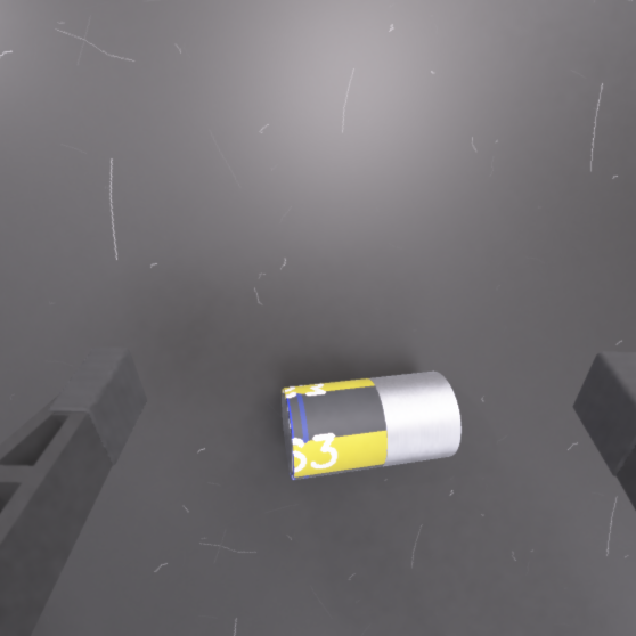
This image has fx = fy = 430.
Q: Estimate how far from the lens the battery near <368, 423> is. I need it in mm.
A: around 148 mm
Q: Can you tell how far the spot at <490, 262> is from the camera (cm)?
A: around 18.0 cm
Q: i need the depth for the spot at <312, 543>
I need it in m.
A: around 0.188 m
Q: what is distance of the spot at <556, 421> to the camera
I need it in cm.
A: around 20.1 cm
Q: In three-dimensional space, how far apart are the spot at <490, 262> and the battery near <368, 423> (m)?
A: around 0.087 m
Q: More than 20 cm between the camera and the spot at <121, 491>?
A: no
